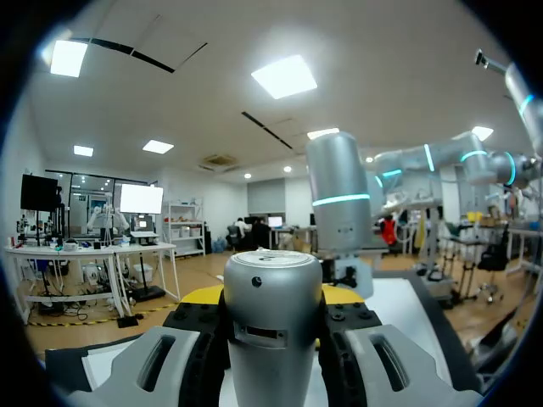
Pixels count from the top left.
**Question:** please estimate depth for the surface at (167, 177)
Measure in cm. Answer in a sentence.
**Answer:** Seen from the camera, the surface at (167, 177) lies at a depth of 439.6 centimetres.

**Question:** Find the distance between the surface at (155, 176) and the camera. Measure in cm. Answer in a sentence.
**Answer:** The surface at (155, 176) sits 446.1 centimetres from the camera.

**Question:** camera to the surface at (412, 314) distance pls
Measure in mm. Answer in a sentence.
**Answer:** From where the picture was taken, the surface at (412, 314) is about 319 millimetres away.

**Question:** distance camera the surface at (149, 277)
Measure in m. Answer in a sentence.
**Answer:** The z-distance from the camera to the surface at (149, 277) is 2.159 metres.

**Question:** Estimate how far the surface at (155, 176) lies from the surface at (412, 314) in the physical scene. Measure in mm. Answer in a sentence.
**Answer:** The distance from the surface at (412, 314) to the surface at (155, 176) is 5871 millimetres.

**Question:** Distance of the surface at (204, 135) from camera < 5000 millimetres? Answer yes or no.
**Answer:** yes

